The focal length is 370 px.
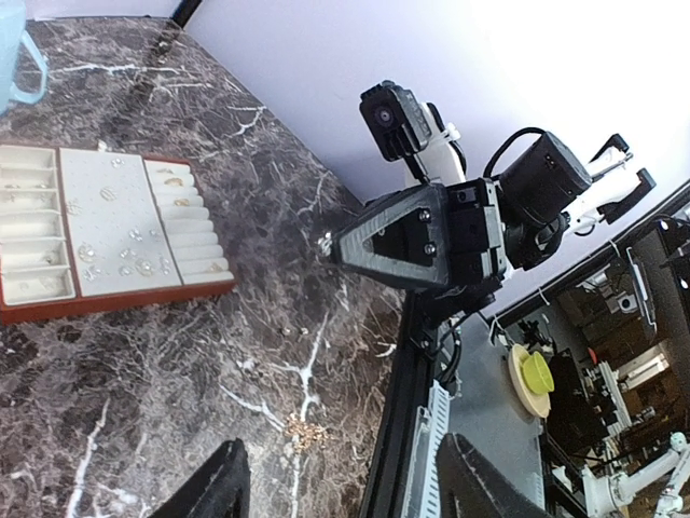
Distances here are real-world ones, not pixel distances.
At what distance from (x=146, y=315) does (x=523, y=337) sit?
4.42m

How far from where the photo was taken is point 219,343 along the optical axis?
1.018 feet

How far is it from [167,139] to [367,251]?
33.2cm

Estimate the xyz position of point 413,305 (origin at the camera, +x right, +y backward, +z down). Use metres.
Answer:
(0.125, -0.589, 0.073)

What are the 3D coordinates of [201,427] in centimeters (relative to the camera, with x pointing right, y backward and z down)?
(-10.3, -25.2, 12.8)

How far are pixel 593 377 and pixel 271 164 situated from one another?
447.5cm

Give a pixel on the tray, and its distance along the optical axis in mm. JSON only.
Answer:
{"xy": [108, 305], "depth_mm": 244}

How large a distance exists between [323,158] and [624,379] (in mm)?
5425

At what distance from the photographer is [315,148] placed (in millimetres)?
745

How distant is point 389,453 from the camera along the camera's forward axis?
0.37 meters

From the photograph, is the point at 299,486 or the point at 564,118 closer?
the point at 299,486

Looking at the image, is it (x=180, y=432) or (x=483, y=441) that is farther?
(x=483, y=441)

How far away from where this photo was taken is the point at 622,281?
2.279 ft

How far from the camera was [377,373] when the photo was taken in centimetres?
44.2

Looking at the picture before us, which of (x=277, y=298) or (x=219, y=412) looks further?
(x=277, y=298)

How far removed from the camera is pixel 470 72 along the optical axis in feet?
1.95

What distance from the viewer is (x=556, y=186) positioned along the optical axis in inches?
9.31

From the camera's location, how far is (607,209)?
423mm
